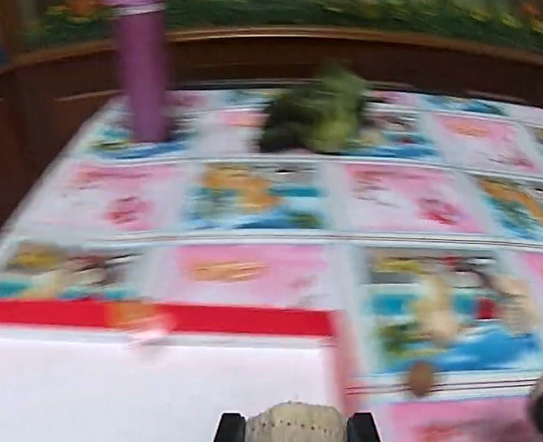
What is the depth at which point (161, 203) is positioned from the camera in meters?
0.428

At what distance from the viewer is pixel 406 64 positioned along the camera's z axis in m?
1.311

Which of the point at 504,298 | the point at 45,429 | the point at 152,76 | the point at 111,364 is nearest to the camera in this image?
the point at 45,429

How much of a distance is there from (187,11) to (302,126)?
3.219 feet

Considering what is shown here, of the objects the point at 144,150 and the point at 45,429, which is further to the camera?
the point at 144,150

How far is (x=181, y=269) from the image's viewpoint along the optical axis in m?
0.347

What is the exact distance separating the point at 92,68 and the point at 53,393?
125.3 cm

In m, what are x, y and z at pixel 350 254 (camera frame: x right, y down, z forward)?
(0.062, 0.025, 0.362)

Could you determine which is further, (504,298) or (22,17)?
(22,17)

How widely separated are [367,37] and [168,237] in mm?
1101

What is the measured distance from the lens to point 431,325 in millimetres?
296

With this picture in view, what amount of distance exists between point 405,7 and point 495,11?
0.314 metres

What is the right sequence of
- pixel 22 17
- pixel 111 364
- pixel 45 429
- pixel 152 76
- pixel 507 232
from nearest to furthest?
pixel 45 429
pixel 111 364
pixel 507 232
pixel 152 76
pixel 22 17

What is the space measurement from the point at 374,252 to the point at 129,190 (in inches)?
9.72

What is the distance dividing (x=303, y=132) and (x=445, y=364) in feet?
1.017

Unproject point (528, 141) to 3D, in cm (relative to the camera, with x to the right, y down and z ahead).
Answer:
(35.0, -12.4, 57.2)

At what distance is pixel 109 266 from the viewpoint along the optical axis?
35.1 cm

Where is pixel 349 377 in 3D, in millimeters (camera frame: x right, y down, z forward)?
(42, 83, 236)

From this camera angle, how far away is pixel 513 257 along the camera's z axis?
0.361 m

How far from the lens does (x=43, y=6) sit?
1.239 meters

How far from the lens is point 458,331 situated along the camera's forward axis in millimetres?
291

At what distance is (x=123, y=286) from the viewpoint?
1.087ft

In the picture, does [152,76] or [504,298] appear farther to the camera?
[152,76]
